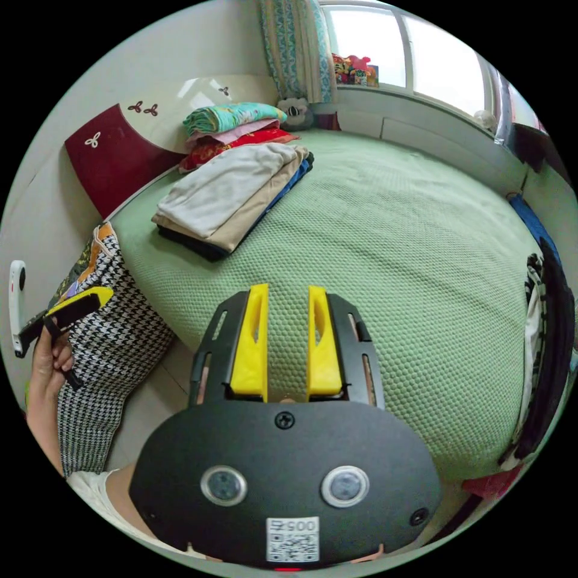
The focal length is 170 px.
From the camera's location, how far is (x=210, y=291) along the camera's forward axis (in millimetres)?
230

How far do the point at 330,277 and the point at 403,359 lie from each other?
13.0cm

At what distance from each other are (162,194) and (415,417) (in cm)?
88.7

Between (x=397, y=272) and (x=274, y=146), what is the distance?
0.370 metres

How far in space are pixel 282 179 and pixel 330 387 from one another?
34.9cm

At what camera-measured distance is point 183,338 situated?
0.234 meters

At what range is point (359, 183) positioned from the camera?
337mm

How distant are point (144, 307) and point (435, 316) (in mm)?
741

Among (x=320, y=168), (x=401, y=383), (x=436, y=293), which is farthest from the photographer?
(x=320, y=168)

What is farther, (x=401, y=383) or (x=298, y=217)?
(x=298, y=217)

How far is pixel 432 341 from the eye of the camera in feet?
0.472

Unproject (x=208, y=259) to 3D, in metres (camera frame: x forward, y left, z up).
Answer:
(0.265, 0.133, 0.055)

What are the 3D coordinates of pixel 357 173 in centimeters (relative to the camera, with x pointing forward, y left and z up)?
(37.6, -19.9, 33.0)

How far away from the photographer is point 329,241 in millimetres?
246

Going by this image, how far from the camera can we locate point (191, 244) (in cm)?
28.5

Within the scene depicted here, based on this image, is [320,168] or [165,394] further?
[165,394]

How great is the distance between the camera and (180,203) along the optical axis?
0.295 metres

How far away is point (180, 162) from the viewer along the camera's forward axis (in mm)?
609

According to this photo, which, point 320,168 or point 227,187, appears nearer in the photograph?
point 227,187

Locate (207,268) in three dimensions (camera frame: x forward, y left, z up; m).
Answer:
(0.255, 0.128, 0.039)

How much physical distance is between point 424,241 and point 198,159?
2.979 ft

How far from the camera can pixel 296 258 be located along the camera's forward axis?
23.4 centimetres

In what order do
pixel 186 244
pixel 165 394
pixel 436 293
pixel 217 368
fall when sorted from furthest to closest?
pixel 165 394
pixel 186 244
pixel 436 293
pixel 217 368
